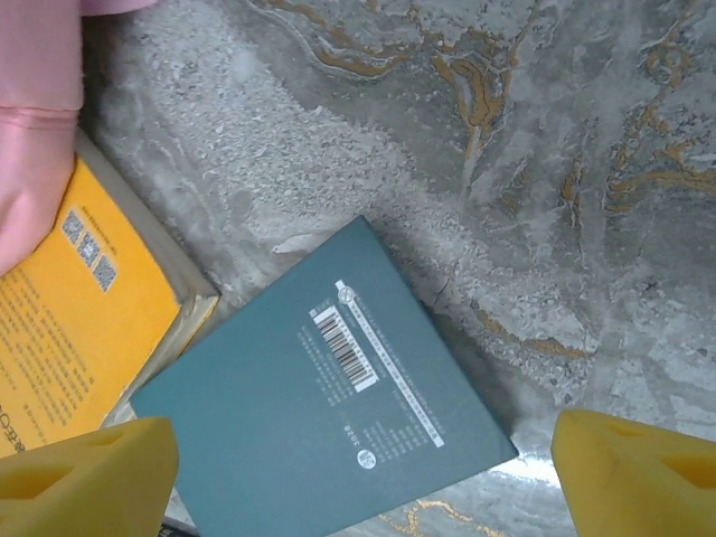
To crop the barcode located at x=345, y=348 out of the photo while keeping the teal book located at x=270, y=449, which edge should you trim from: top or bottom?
top
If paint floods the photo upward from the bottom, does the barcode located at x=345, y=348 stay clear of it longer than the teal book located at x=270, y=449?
yes
